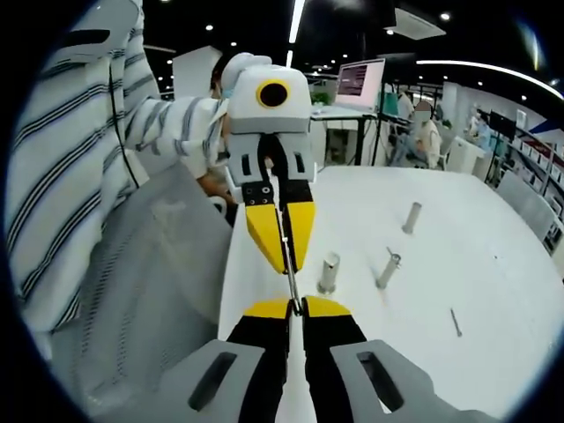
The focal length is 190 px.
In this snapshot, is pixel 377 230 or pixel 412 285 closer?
pixel 412 285

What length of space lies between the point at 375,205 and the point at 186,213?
1.273 ft

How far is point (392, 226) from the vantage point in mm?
341

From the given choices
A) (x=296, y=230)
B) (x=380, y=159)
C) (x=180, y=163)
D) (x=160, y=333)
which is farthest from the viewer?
(x=380, y=159)

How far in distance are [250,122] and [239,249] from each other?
0.706 ft

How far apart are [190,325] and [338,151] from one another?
2.585 meters

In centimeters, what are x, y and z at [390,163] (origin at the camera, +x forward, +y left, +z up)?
(190.5, -116.1, 60.6)

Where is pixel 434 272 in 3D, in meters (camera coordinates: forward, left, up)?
(0.239, -0.246, -0.098)

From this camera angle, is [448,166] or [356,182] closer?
[356,182]

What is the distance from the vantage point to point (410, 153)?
1.715 meters

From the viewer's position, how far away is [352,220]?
1.187ft

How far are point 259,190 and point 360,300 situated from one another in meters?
0.198

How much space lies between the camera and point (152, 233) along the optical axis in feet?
0.632

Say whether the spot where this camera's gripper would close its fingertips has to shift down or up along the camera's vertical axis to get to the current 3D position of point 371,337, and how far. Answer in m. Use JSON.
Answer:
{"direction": "down", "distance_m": 0.086}

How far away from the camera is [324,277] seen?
21.8 cm

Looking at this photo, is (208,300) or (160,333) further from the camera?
(208,300)

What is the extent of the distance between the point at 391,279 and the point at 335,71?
575.9 centimetres

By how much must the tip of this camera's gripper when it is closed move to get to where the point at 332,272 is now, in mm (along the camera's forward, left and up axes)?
(82, -44, -5)

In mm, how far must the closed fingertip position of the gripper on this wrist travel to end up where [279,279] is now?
135

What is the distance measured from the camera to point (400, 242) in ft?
0.999

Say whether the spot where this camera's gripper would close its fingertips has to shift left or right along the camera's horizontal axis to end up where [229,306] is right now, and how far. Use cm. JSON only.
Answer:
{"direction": "left", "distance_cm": 8.6}

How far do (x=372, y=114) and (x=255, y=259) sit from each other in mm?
615

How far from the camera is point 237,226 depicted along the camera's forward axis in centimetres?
35.2

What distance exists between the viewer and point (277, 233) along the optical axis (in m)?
0.120

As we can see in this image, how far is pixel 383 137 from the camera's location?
183.4 cm

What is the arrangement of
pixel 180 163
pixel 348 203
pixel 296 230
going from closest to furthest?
pixel 296 230
pixel 180 163
pixel 348 203

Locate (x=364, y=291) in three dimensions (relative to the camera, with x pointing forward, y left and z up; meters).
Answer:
(0.233, -0.102, -0.106)
